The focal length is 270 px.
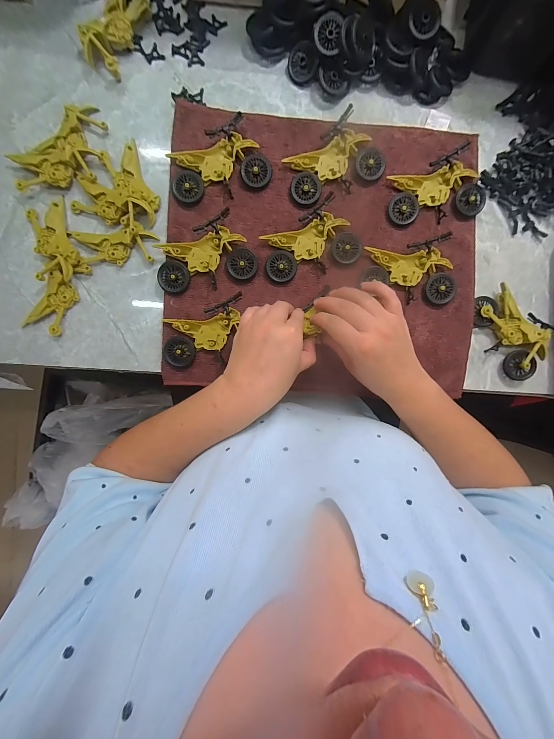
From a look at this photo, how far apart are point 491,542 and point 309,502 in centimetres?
13.7

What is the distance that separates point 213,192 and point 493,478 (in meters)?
0.474

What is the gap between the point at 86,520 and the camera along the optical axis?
0.748ft

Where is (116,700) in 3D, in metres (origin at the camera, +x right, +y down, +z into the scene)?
(-0.078, 0.161, 0.132)

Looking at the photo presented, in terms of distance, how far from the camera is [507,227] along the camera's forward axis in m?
0.352

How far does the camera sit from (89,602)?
16.7 cm

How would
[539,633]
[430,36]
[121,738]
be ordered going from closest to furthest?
[121,738]
[539,633]
[430,36]

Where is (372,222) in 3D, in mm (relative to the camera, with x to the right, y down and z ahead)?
(121, -185, 340)

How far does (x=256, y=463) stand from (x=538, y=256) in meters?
0.446

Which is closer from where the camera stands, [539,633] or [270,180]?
[539,633]

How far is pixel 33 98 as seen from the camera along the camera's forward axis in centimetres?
32.7

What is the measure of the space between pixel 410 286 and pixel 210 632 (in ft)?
1.225

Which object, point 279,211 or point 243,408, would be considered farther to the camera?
point 279,211

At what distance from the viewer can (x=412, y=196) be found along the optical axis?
33.4cm

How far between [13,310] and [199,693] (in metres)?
0.420

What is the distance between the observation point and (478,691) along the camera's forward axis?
0.441 feet

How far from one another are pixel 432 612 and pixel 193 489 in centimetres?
18.2

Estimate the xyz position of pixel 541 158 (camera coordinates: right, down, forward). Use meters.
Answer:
(0.329, -0.262, 0.336)

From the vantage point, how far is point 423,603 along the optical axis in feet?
0.526

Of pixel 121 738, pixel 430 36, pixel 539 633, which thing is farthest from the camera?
pixel 430 36

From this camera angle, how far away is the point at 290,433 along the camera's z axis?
0.268 metres

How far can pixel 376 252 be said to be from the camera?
33.4 cm
